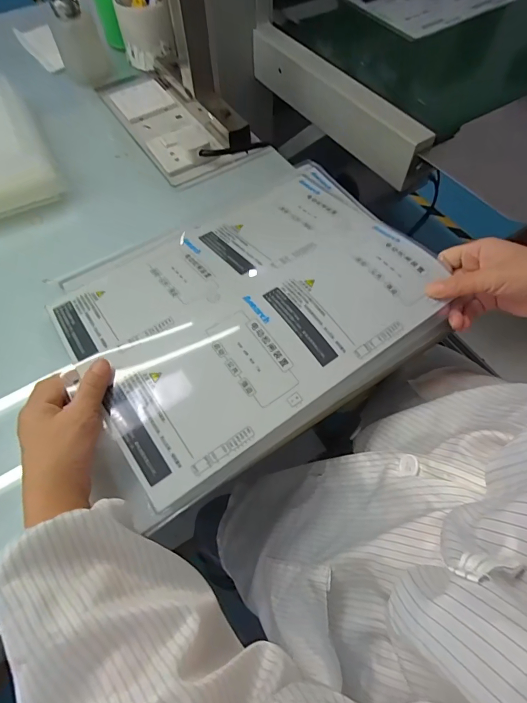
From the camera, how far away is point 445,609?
0.467 ft

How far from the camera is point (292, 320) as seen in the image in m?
0.373

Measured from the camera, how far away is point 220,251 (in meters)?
0.442

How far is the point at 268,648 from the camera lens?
0.820 ft

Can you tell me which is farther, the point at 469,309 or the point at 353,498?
the point at 469,309

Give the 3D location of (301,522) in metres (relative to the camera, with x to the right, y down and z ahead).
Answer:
(0.040, 0.183, 0.407)

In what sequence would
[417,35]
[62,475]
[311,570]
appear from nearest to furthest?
1. [62,475]
2. [311,570]
3. [417,35]

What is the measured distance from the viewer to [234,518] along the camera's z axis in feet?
1.741

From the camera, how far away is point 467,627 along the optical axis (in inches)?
5.13

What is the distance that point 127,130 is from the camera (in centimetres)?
61.3

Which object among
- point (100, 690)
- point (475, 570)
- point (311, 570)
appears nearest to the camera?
point (475, 570)

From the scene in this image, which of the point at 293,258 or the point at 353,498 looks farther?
the point at 293,258

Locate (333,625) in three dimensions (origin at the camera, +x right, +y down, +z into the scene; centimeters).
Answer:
(5.8, 22.7, 31.4)

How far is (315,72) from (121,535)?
0.710 meters

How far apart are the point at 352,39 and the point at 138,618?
121.4 cm

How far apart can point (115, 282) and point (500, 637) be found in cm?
42.7

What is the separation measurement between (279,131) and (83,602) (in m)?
1.142

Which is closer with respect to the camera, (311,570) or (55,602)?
(55,602)

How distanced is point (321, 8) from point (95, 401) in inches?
41.13

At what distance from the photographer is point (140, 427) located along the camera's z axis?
0.327m

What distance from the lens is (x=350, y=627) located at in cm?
30.3

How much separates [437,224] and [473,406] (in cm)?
151.5

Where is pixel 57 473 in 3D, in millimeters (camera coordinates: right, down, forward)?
(-148, 88, 273)
